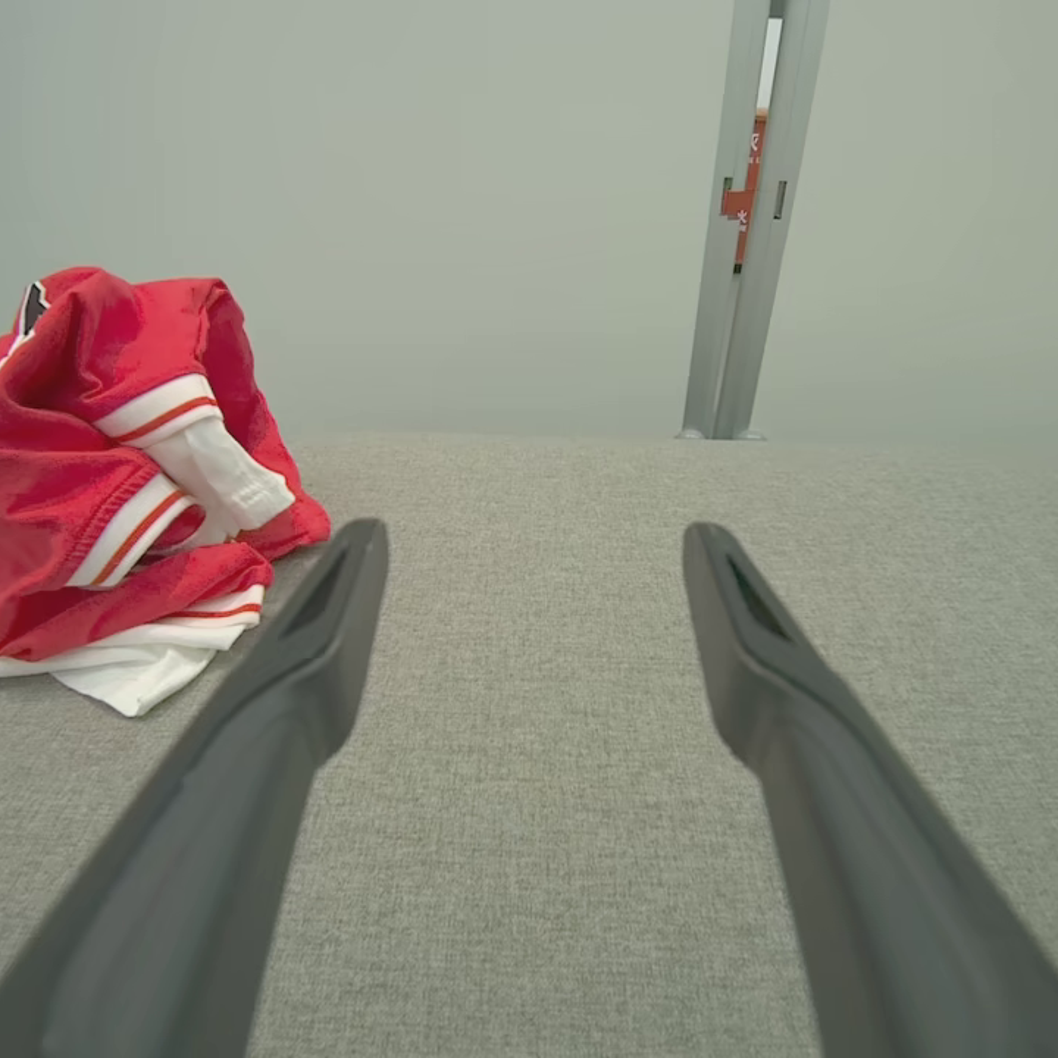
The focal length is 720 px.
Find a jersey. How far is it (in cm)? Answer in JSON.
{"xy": [71, 470], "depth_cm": 25.4}
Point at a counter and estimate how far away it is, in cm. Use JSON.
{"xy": [528, 883], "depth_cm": 21.0}
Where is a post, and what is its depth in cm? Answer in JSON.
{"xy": [766, 225], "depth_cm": 70.2}
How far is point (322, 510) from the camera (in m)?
0.36
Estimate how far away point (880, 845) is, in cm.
6.1
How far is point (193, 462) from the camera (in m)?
0.29
